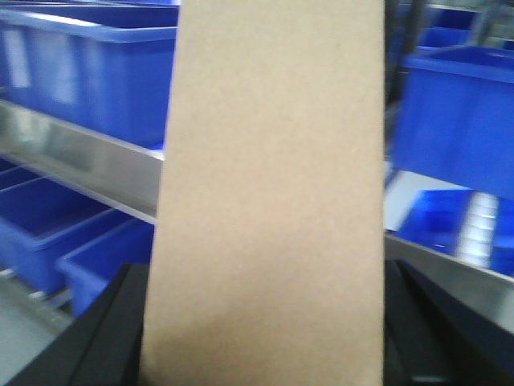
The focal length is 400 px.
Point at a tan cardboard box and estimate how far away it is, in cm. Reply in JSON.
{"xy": [270, 185], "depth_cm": 8.1}
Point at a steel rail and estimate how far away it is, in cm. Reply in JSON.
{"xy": [79, 153], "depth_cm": 62.5}
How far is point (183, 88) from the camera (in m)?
0.085
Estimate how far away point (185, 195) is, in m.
0.081
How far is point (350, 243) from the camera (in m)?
0.083
